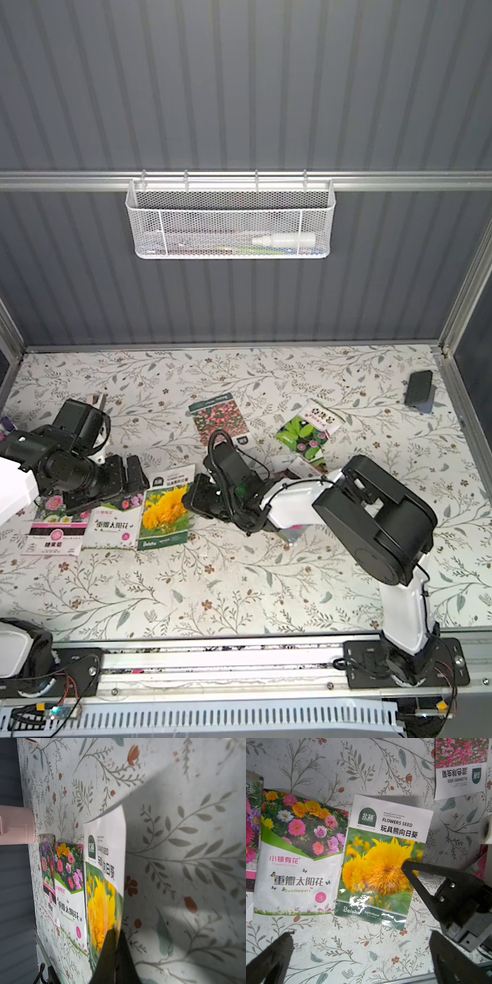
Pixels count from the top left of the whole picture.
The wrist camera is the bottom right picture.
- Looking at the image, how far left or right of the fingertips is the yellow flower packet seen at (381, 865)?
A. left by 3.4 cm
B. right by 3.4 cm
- B
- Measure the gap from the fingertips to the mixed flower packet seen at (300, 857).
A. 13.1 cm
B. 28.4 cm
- A
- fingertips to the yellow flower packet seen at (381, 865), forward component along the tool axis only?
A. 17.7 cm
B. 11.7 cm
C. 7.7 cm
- B
